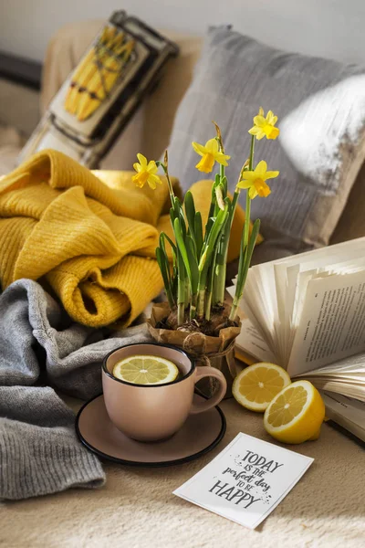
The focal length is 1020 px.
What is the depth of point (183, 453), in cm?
105.1
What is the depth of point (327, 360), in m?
1.232
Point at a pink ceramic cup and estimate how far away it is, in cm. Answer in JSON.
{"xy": [155, 398], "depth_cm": 102.5}
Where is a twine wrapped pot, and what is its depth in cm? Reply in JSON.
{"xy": [200, 347], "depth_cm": 112.3}
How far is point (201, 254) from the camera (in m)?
1.144
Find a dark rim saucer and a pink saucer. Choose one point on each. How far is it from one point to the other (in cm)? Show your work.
Dark rim saucer: pixel (151, 463), depth ≈ 103.0 cm
Pink saucer: pixel (149, 452), depth ≈ 105.2 cm
Gap across the image ≈ 0.8 cm
Depth gap = 105.2 − 103.0 = 2.2 cm
Distance = √(gap across the image² + depth gap²) = √(0.8² + 2.2²) = 2.3 cm
